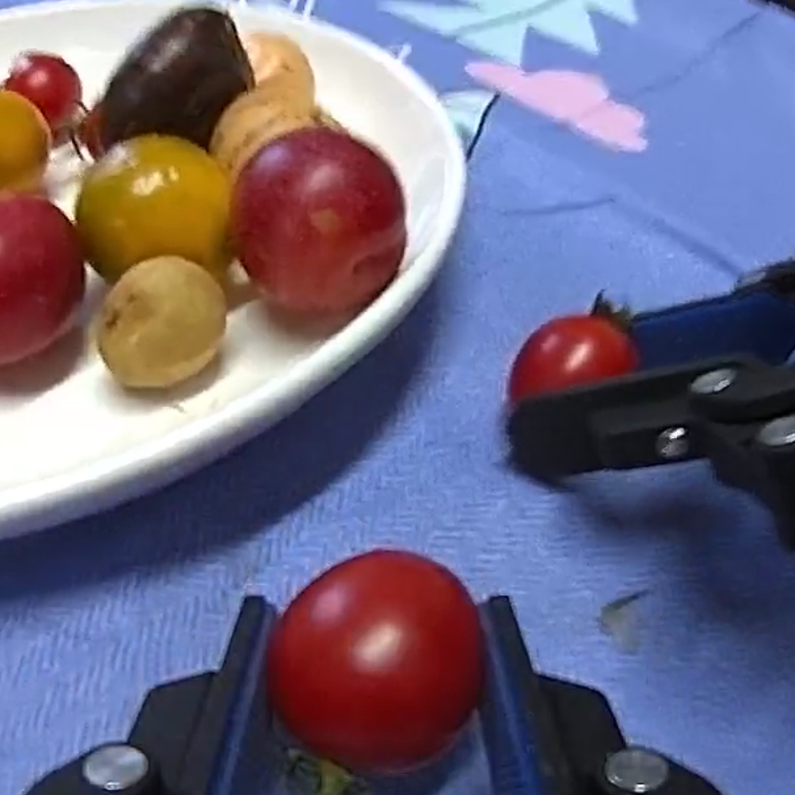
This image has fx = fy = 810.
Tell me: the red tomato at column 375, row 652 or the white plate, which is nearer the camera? the red tomato
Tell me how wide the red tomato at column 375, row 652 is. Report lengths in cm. 2.8 centimetres
